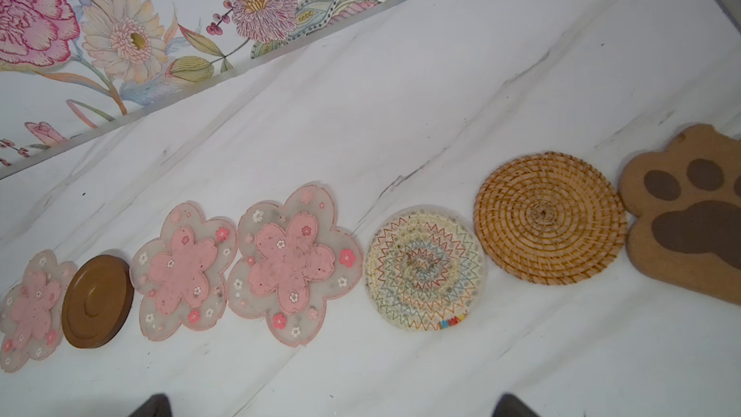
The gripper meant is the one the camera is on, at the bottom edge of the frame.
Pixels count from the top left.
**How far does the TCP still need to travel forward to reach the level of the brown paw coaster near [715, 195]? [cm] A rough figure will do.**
15

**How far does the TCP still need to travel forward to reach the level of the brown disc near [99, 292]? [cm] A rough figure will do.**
27

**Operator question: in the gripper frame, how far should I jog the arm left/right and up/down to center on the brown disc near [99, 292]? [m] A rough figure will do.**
left: 0.29, down: 0.17

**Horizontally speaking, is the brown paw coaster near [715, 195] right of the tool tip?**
Yes

